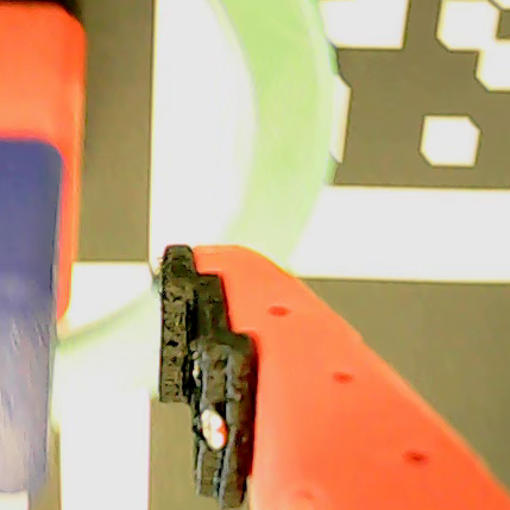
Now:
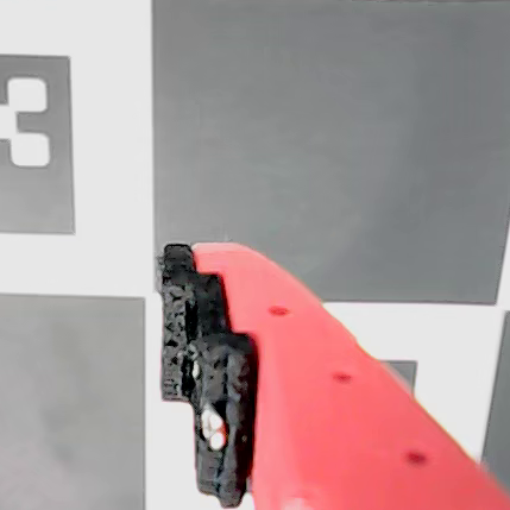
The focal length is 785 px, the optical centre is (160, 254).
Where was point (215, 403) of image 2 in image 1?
on the gripper
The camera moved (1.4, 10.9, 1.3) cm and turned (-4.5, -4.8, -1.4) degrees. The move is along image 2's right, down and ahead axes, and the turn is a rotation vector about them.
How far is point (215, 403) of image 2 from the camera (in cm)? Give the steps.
In image 1: it moves with the camera, so can't triangulate
Depth by eye ≈ 9.8 cm
